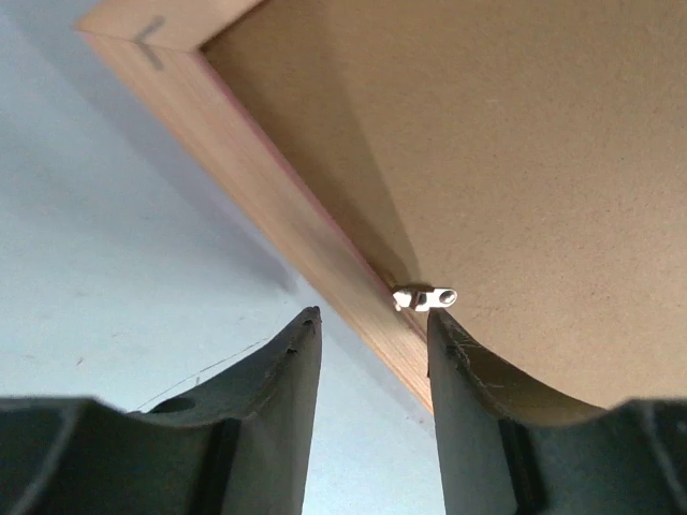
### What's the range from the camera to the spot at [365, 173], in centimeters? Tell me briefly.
In this image, the depth of the spot at [365, 173] is roughly 12.8 centimeters.

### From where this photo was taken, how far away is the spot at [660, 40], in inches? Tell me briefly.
The spot at [660, 40] has a depth from the camera of 5.0 inches.

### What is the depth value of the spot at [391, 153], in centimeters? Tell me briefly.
The distance between the lens and the spot at [391, 153] is 12.6 centimeters.

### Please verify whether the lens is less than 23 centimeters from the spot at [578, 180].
Yes

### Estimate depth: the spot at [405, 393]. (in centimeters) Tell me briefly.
The distance from the camera to the spot at [405, 393] is 19.6 centimeters.

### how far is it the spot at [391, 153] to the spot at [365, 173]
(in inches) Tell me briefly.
The straight-line distance between the spot at [391, 153] and the spot at [365, 173] is 0.3 inches.

